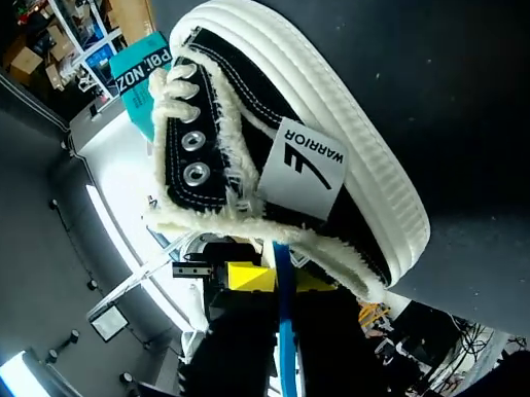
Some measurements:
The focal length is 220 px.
Which way should the camera pan to bring the shoebox located at (131, 67) to the middle of the frame: left or right?
Left.
To make the shoebox located at (131, 67) bump the white label located at (305, 168) by a sideways shove, should the shove go rightward or leftward, as the camera sees it?
Rightward.
At a constant speed, which of the white label located at (305, 168) or the shoebox located at (131, 67) would the camera reach sooner if heading straight for it?
The white label.
